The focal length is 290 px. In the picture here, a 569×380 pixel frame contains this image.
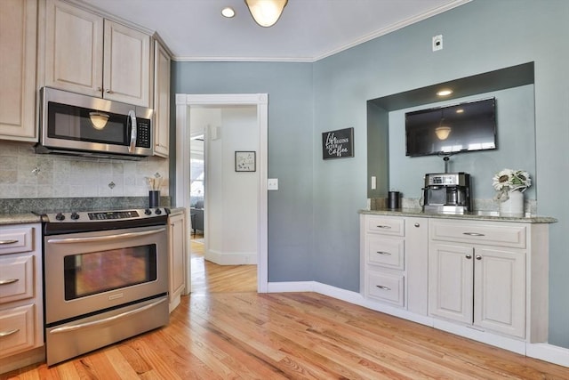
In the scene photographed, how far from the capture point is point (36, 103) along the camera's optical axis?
198 cm

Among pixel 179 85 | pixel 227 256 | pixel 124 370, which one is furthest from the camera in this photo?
pixel 227 256

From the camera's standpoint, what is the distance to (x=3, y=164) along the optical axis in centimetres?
207

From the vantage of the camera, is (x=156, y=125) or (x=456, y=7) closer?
(x=456, y=7)

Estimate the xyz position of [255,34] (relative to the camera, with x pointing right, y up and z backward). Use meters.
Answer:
(-0.26, 1.41, -2.61)

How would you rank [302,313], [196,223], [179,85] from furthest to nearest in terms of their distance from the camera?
[196,223]
[179,85]
[302,313]

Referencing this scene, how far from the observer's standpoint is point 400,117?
293 cm

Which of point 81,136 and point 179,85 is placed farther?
point 179,85

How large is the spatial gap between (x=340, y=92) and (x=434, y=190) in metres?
1.30

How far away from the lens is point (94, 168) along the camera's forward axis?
8.25 feet

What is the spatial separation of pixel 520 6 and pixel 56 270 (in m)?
3.50

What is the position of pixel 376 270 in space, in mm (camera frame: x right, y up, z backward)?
(822, -723, -2568)

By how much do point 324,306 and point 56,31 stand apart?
307 cm

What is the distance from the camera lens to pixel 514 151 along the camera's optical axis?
2289 millimetres

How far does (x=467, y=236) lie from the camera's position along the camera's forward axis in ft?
6.79

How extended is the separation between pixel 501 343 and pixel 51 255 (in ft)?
9.83

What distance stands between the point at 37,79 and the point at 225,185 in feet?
8.31

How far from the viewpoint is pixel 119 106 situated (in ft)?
7.57

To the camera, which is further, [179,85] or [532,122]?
[179,85]

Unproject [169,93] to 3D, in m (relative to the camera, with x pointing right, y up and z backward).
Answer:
(-1.18, 0.99, -2.95)

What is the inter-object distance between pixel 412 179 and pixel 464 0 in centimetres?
148

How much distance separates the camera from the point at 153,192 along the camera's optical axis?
2.65 metres

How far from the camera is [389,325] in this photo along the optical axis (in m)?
2.31
